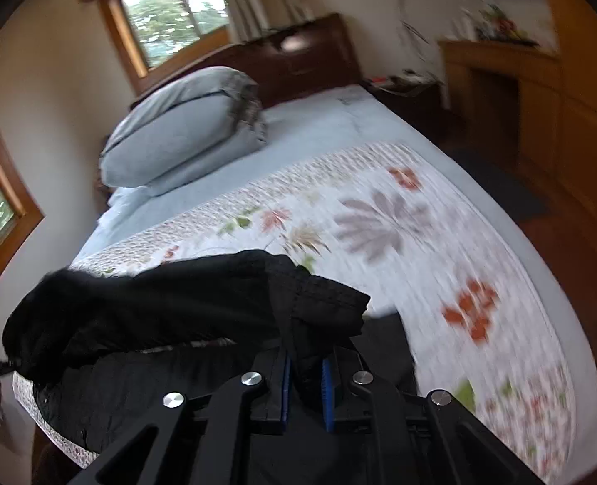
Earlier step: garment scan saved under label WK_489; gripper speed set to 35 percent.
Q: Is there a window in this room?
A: Yes, there is a wood-framed window in the wall near the headboard.
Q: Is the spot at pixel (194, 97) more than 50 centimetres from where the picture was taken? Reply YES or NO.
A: YES
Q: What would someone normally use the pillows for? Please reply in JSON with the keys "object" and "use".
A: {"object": "pillows", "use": "supporting the head while sleeping"}
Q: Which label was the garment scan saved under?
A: WK_489
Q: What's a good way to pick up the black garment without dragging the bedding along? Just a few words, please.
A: Pinch only the fabric and lift straight up
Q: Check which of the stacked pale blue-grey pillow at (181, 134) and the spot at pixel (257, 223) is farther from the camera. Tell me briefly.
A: The stacked pale blue-grey pillow at (181, 134), I'd say.
